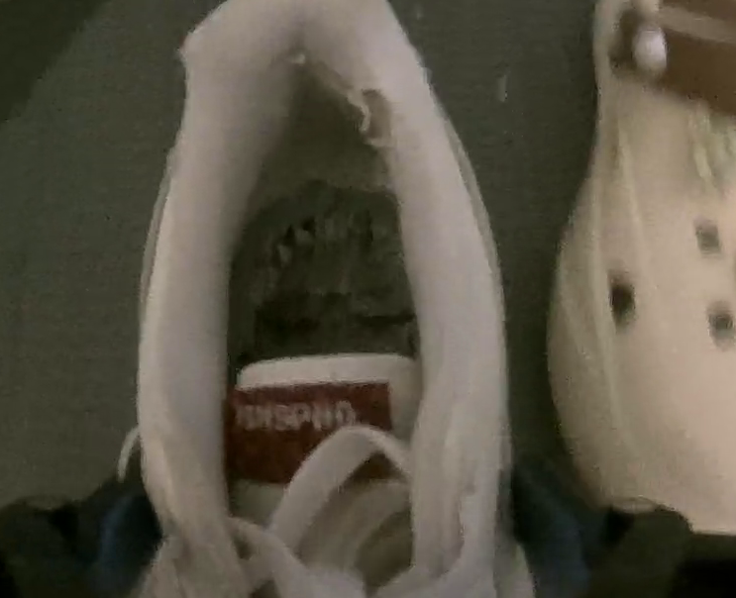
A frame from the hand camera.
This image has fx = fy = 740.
Input: What's the camera's distance to the spot at pixel x=516, y=396 (cm)? No need to be exact.
Output: ~24 centimetres
Input: Guess how far the clog @ x=721, y=274 is from the lens. Report lengths in cm. No need to be exact.
Output: ~19 centimetres
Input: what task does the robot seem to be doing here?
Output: handling or picking up shoes
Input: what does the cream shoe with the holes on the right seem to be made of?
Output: It seems to be made of molded foam or rubber.
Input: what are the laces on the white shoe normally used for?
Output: They tighten the shoe and keep it on the foot.
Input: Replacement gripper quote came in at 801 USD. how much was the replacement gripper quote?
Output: The quote was 801 USD.
